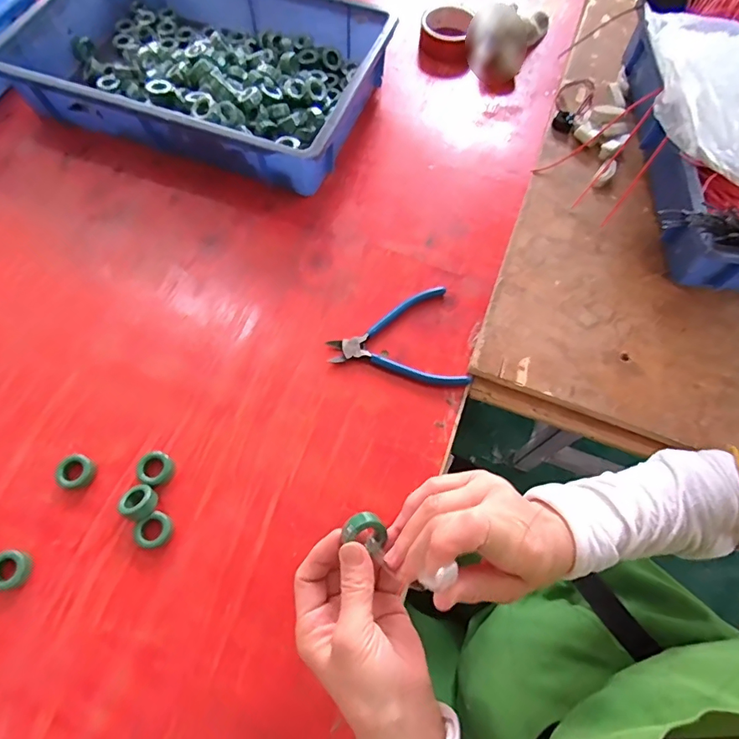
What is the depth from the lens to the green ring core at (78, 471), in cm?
43.2
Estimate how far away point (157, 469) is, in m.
0.430
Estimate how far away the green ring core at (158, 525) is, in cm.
41.5
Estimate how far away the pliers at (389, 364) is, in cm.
50.0
